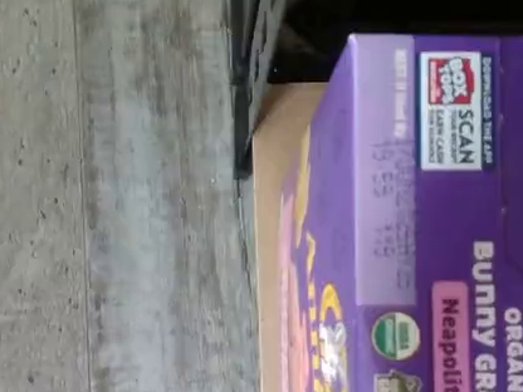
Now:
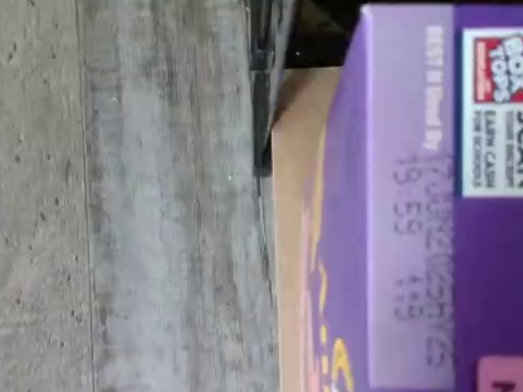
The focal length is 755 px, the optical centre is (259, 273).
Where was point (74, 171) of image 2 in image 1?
[72, 174]
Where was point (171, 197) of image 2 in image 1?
[159, 198]
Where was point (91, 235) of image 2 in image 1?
[87, 231]
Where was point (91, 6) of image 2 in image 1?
[88, 27]
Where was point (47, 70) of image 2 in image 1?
[47, 84]
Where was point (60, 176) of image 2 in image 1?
[59, 178]
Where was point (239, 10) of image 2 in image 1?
[221, 32]
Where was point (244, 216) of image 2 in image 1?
[225, 215]
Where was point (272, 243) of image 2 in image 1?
[250, 239]
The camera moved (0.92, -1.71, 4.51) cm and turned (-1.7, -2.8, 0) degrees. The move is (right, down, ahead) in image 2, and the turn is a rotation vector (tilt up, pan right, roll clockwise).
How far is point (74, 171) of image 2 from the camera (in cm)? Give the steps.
In image 1: (72, 174)
Lens distortion: small
With the camera's turn undone = (72, 174) rotated by (1.7, 2.8, 0) degrees = (110, 152)
Parallax in x = 110 - 74 = 36 px
Pixels from centre = 110 - 259 = -149 px
Depth = (focal length * move right - pixels from centre * move ahead) / parallax = (755 * 0.92 - (-149) * 4.51) / 36 = (694.6 - (-671.99)) / 36 = 1366.59 / 36 = 38.0 cm
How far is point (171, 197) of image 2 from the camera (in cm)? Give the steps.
In image 1: (159, 198)
Lens distortion: small
With the camera's turn undone = (159, 198) rotated by (1.7, 2.8, 0) degrees = (196, 176)
Parallax in x = 196 - 171 = 25 px
Pixels from centre = 196 - 259 = -63 px
Depth = (focal length * move right - pixels from centre * move ahead) / parallax = (755 * 0.92 - (-63) * 4.51) / 25 = (694.6 - (-284.13)) / 25 = 978.73 / 25 = 39.1 cm
